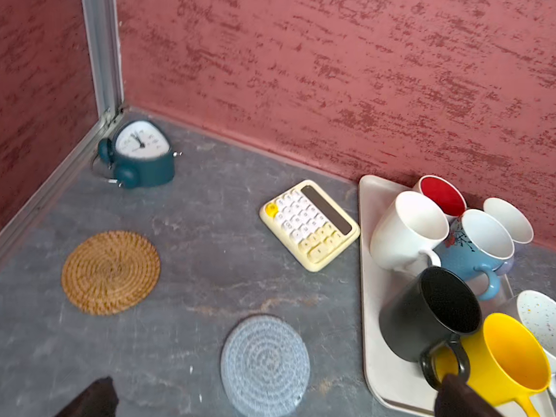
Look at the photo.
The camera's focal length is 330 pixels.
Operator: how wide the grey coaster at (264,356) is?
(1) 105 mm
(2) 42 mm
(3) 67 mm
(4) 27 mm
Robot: (1) 105 mm
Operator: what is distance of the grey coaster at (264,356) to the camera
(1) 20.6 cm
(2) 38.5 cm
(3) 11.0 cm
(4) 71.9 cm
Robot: (2) 38.5 cm
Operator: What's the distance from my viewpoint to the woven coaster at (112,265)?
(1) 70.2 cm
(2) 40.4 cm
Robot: (2) 40.4 cm
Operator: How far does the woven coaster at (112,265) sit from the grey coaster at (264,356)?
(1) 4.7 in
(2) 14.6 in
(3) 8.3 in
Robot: (3) 8.3 in
